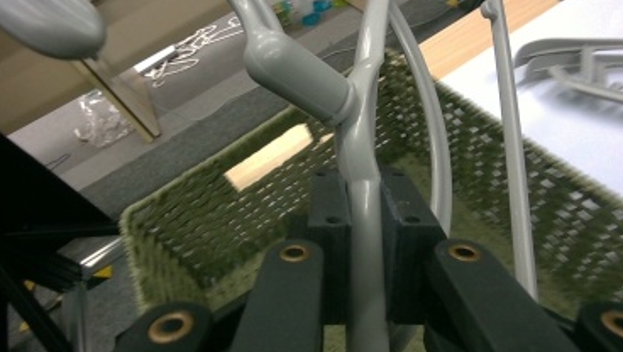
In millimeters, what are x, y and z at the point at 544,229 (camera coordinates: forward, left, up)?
(246, -161, -37)

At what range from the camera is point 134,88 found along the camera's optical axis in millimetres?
1833

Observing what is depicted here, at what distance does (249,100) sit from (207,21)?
1.245 ft

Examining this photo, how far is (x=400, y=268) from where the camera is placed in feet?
0.263

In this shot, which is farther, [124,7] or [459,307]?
[124,7]

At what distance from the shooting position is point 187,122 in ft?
5.805

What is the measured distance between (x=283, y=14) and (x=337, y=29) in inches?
13.24

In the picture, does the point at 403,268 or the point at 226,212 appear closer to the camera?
the point at 403,268

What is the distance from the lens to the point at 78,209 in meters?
1.240

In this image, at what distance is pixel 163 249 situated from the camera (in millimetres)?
313

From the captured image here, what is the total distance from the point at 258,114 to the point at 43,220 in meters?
0.872

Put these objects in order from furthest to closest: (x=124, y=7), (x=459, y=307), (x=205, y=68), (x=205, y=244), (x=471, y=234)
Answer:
(x=205, y=68), (x=124, y=7), (x=205, y=244), (x=471, y=234), (x=459, y=307)

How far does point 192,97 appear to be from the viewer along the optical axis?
6.193 ft

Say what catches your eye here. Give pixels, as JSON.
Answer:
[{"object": "hanger stem", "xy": [364, 212]}]

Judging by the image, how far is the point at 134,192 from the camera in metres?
1.584

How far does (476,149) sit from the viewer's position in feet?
0.879

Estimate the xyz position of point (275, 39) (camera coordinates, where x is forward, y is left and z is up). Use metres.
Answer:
(0.086, 0.009, 0.032)

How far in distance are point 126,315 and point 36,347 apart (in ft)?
1.118
